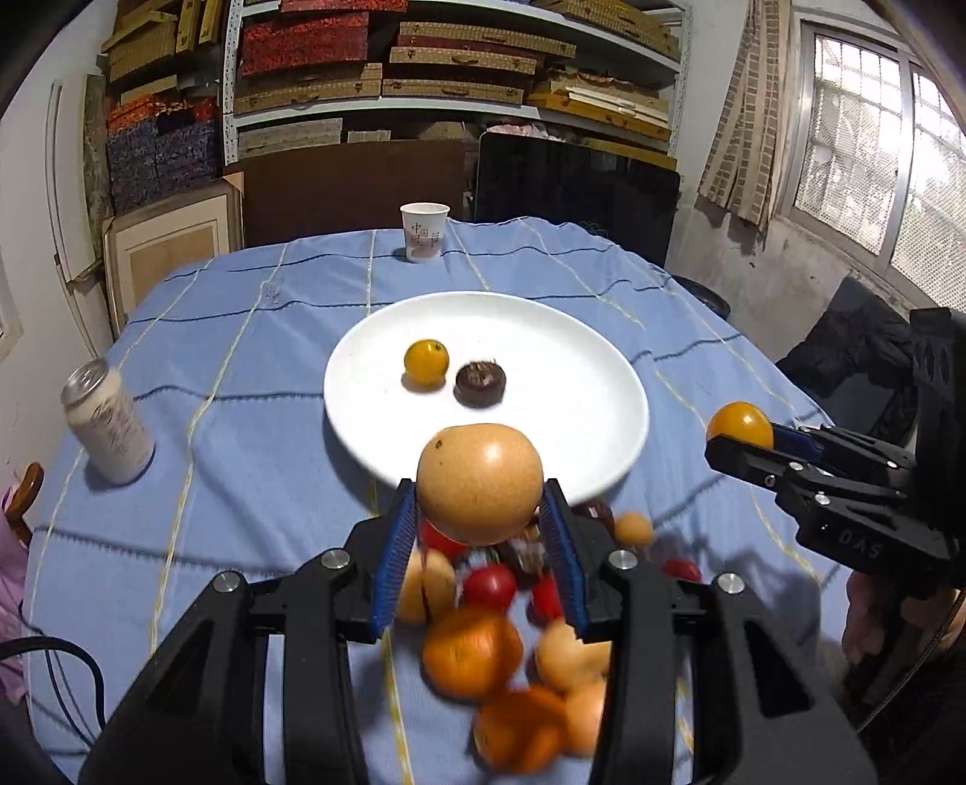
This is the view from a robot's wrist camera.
After applying np.flipud to the image, which would appear lower, the small yellow fruit @ (425, 360) or the large tan round fruit @ (479, 483)?
the small yellow fruit
If the small yellow fruit @ (425, 360) were perfectly sharp in this shot, would any blur on the paper cup @ (424, 231) come from it being behind the focus or in front of the focus?
behind the focus
